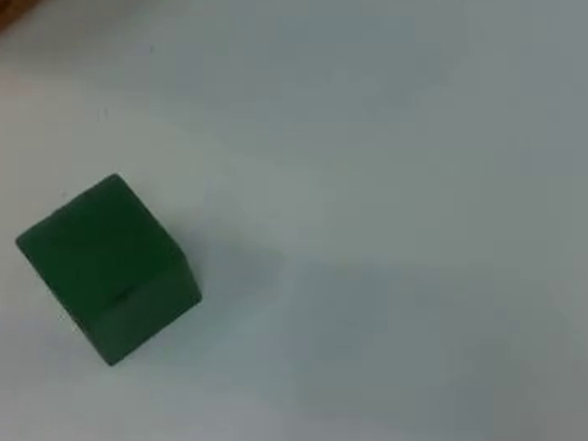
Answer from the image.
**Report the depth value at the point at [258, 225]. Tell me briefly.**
45 centimetres, roughly.

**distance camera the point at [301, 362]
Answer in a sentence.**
It's 42 centimetres away.

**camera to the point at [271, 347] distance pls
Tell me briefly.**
Depth: 42 centimetres.

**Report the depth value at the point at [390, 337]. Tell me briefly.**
Roughly 42 centimetres from the viewpoint.

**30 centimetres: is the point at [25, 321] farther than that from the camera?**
yes

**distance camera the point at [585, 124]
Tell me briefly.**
Maybe 46 centimetres.

